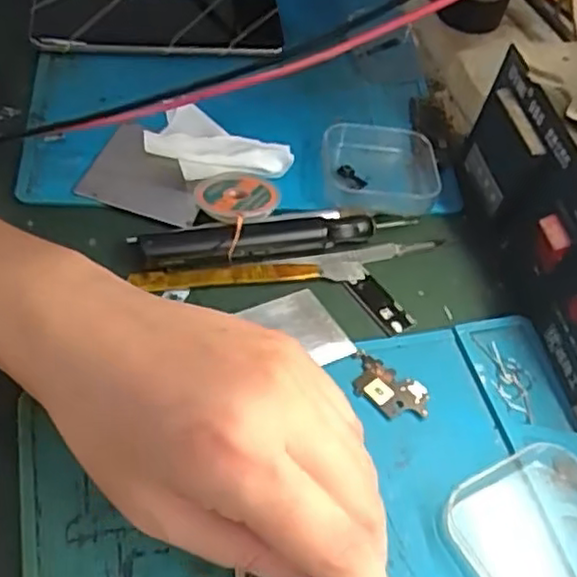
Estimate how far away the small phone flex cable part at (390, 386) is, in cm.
30.6
